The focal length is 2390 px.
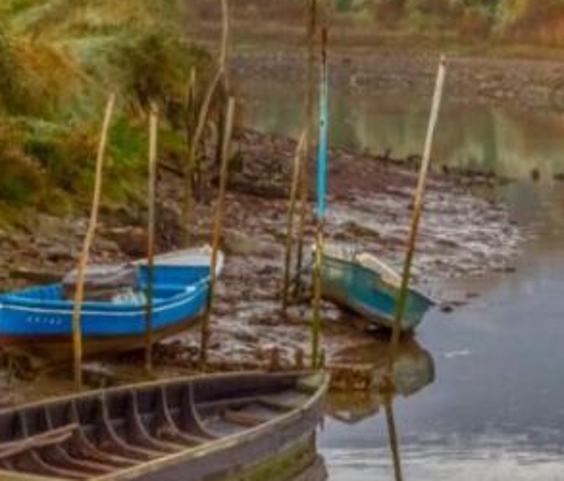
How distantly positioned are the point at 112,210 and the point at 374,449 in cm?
1136

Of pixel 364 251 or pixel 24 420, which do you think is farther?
pixel 364 251

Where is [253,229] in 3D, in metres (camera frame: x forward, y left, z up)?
(35.32, 0.43, 0.16)

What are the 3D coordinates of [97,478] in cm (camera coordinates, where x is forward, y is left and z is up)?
(1873, 145, -186)

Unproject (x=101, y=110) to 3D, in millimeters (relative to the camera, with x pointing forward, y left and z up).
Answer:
(39525, 2992, 2149)

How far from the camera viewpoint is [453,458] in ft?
77.0

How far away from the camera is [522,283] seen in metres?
34.8

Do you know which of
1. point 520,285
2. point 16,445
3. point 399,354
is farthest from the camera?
point 520,285

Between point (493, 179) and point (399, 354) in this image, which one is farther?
point (493, 179)

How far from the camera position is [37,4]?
50.5 m

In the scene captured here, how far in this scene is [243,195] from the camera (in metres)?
38.9

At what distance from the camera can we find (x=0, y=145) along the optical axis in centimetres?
3305

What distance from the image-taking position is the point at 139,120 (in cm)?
4086

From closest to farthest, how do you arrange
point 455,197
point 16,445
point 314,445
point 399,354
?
point 16,445
point 314,445
point 399,354
point 455,197

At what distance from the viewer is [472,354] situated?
94.9 ft

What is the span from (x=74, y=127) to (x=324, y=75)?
1025 centimetres

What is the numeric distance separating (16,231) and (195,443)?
10313mm

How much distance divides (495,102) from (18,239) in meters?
45.3

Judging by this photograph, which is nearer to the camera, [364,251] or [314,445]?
[314,445]

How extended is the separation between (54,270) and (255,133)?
22.0 metres

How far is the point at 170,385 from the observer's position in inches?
864

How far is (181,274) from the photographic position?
27853mm

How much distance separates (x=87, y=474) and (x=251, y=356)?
23.3ft
